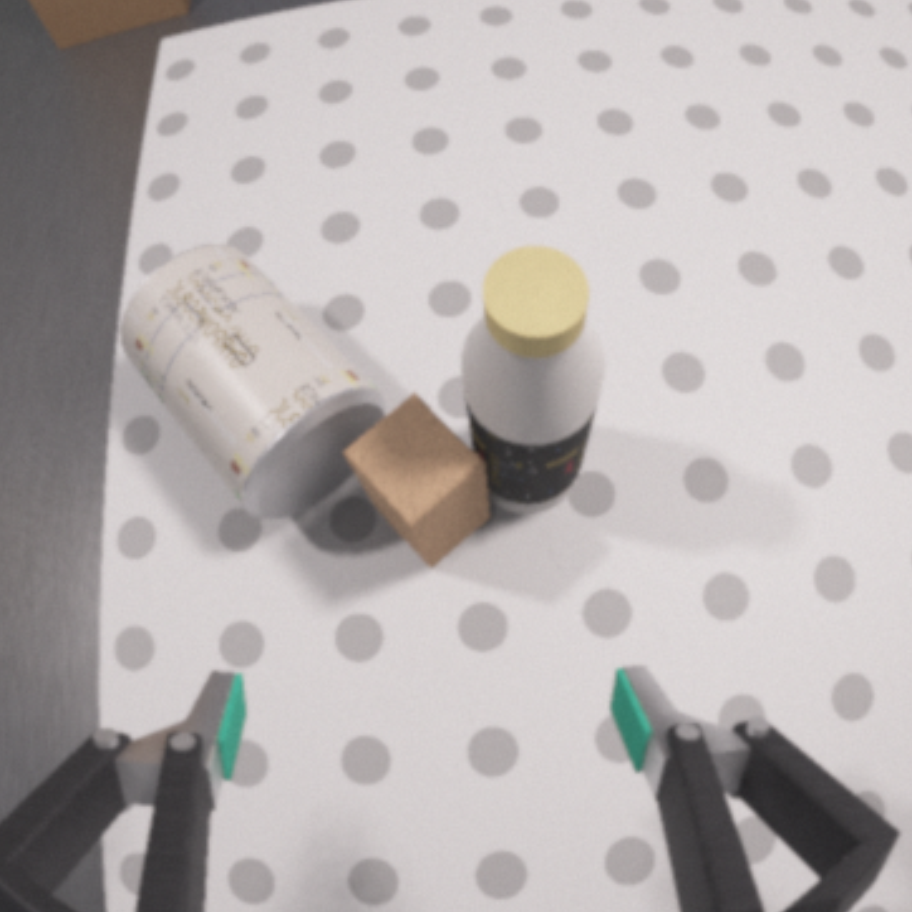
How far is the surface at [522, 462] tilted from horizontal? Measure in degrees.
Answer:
90
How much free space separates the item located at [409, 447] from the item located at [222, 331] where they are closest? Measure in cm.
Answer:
1.8
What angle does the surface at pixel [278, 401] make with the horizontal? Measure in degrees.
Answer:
1
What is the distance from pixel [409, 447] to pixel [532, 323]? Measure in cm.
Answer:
8.3
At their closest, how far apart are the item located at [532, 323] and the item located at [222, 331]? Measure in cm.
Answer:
3.7
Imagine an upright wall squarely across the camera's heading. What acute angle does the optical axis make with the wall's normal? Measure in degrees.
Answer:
70
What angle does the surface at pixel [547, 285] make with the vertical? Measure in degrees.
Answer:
90
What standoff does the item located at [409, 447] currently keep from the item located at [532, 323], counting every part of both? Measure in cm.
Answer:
0.6
